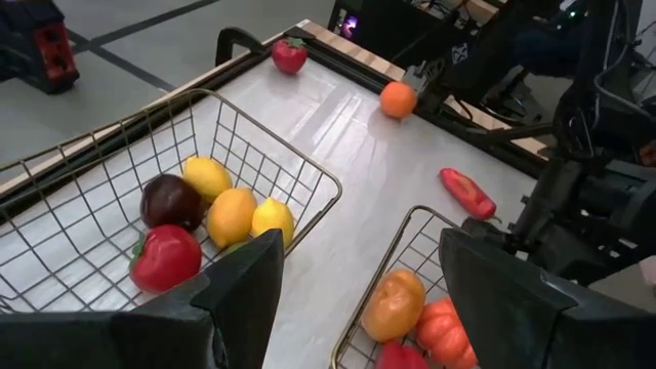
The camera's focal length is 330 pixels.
- Let's figure out how wide the long red pepper is. [millimetres] Number only.
= 47
- I need the length of the long red pepper. [millimetres] Number only.
= 119
- Say the depth of the long red pepper. [millimetres] Number only.
= 598
